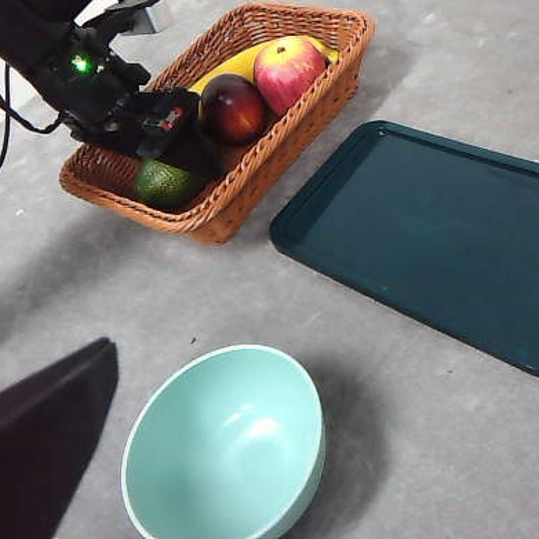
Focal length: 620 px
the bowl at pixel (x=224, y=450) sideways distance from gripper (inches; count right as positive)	-3.1
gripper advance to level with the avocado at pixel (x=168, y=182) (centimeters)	41.0
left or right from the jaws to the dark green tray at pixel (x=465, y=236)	right
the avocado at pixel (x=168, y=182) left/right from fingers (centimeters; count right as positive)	-15.3
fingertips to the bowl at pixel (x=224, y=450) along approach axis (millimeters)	213
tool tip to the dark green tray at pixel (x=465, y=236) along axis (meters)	0.326
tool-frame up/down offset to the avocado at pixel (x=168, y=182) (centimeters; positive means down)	10.5
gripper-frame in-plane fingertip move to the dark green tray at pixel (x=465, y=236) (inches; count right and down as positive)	3.6, 4.7
